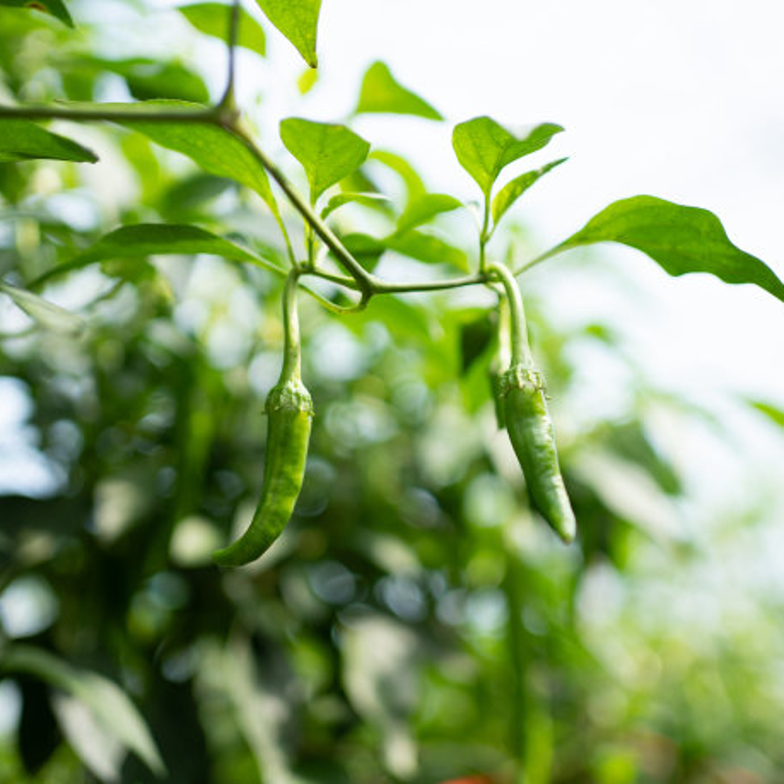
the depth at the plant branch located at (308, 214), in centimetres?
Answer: I'd estimate 37 cm.
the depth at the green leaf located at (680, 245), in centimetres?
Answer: I'd estimate 39 cm.
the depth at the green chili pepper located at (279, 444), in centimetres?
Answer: I'd estimate 37 cm.
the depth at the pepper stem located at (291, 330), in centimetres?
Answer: I'd estimate 38 cm.
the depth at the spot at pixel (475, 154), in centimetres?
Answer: I'd estimate 40 cm.
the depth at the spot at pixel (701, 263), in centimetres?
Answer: I'd estimate 39 cm.
